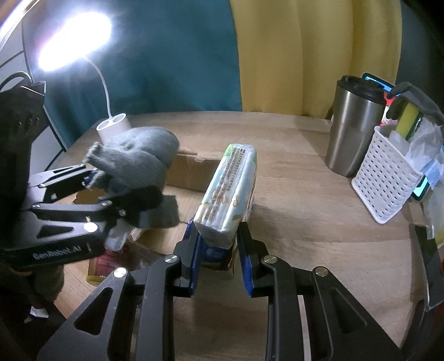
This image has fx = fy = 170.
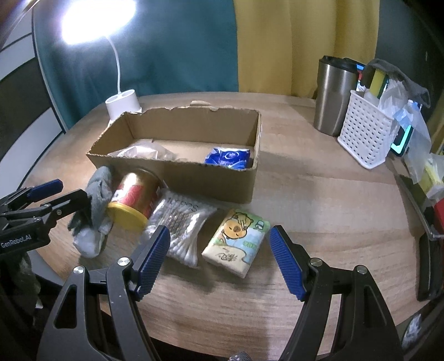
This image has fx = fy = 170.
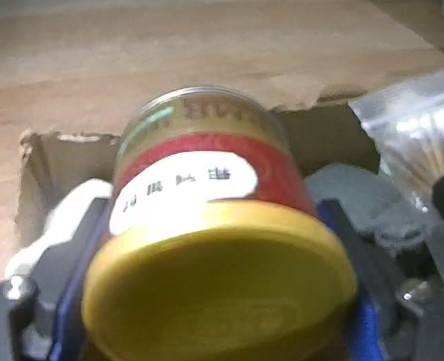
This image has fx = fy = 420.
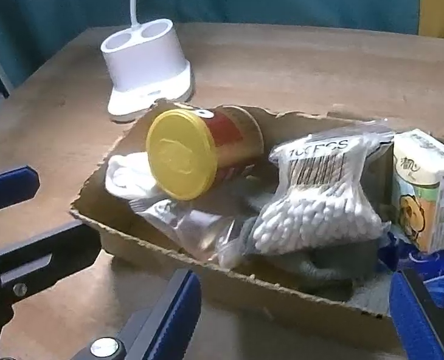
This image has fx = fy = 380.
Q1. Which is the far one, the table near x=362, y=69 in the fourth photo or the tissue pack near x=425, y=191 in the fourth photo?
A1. The table.

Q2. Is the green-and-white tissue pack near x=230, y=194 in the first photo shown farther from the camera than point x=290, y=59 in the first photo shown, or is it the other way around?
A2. Point x=290, y=59 in the first photo shown.

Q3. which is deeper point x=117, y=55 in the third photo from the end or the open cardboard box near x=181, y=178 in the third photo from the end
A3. Point x=117, y=55 in the third photo from the end.

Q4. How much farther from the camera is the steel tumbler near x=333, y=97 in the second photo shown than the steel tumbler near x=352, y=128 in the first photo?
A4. 5.7 centimeters.

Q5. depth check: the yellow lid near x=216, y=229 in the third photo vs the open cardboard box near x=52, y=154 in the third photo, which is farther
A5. The open cardboard box.

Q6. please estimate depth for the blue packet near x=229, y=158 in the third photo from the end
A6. 23.6 centimeters.

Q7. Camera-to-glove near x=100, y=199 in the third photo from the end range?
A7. 14.7 centimeters.

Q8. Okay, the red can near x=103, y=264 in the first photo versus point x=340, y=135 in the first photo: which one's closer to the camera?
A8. The red can near x=103, y=264 in the first photo.

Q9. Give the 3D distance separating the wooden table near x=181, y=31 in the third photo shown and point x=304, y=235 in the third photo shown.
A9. 31.0 centimeters.

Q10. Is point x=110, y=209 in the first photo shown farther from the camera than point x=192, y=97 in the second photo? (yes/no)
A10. No.

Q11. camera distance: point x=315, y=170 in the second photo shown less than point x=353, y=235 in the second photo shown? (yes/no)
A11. No.

